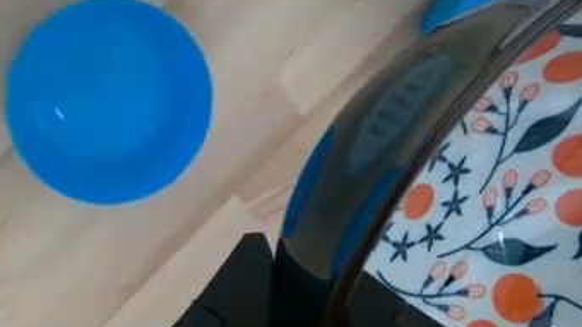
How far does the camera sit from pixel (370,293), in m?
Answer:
~0.080 m
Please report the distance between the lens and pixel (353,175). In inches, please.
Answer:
~3.3 in
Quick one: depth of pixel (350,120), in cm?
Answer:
~9.5 cm
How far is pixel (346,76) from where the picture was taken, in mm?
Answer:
~448 mm
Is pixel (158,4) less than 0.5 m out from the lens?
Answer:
yes
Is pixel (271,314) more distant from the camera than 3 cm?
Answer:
yes
